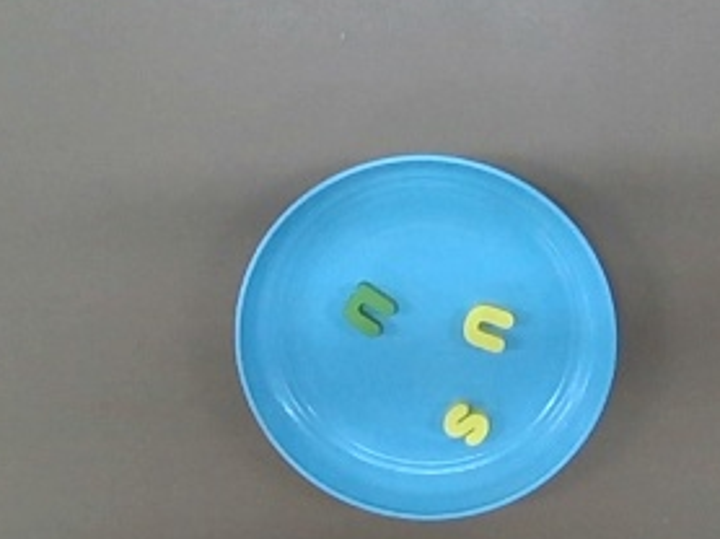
1. Do you know how wide the blue plate is?
around 19.6 cm
